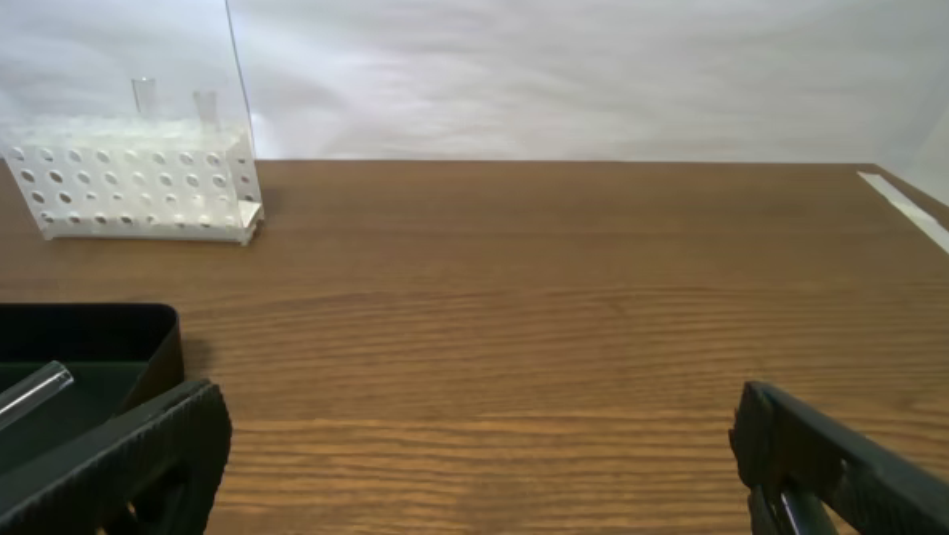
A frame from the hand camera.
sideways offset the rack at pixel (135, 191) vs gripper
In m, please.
Left: 0.31 m
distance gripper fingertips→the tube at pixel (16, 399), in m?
0.34 m
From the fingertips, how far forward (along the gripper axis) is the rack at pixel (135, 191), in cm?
30 cm
